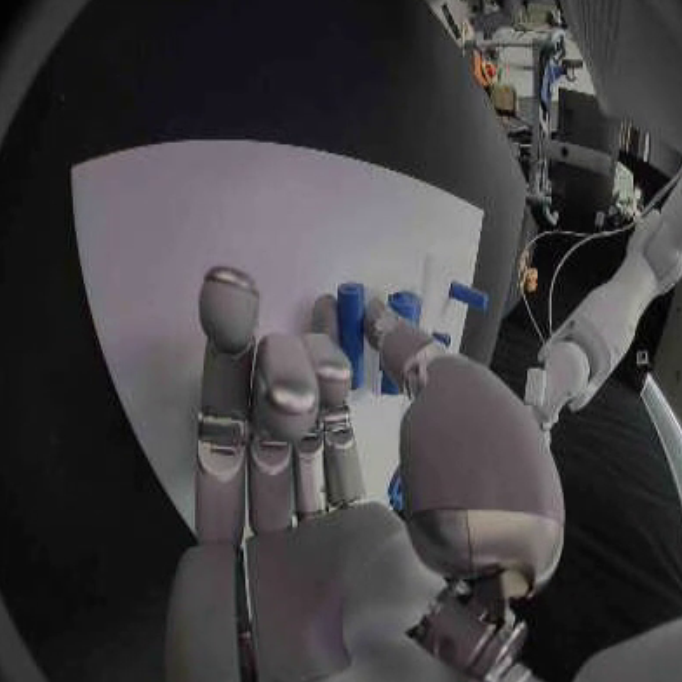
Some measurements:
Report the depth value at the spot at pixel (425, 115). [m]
roughly 0.157 meters

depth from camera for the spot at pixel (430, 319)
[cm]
roughly 23.5 centimeters

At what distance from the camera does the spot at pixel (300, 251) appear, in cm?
roughly 12.3 centimeters

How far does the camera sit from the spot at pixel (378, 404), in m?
roughly 0.217 meters

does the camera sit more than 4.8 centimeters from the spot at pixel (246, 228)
yes

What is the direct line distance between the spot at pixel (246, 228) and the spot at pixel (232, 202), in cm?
roughly 1.2 centimeters

